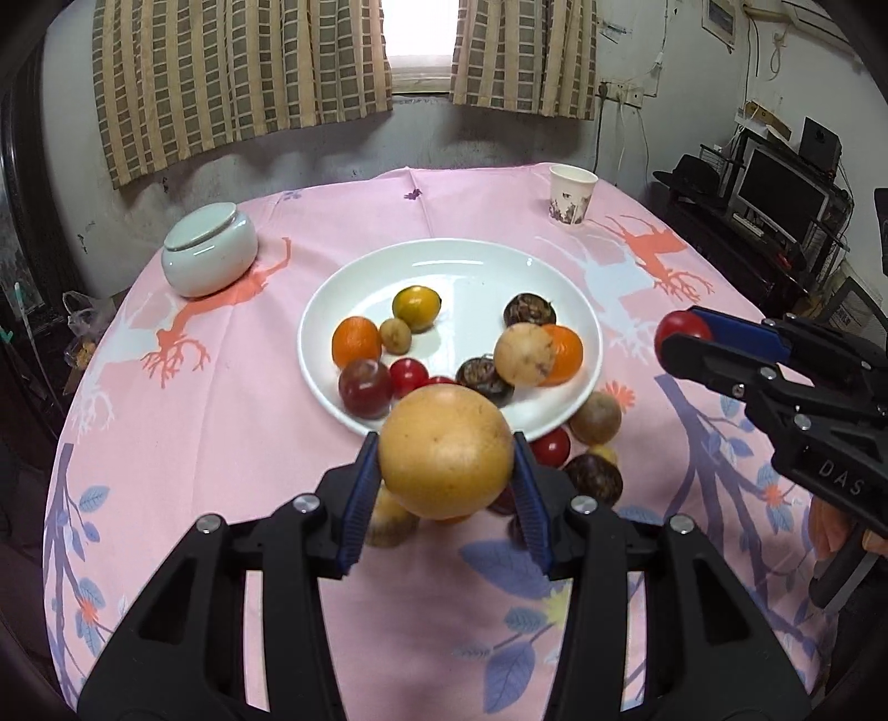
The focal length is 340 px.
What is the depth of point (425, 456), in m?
0.095
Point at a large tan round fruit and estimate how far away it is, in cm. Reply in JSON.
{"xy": [445, 441], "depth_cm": 9.6}
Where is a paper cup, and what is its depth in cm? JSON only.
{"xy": [571, 183], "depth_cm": 39.8}
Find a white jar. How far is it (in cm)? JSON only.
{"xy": [211, 246], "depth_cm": 31.5}
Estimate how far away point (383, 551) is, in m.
0.184
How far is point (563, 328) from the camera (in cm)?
25.0
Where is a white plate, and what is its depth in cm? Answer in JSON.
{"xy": [476, 276], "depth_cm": 35.7}
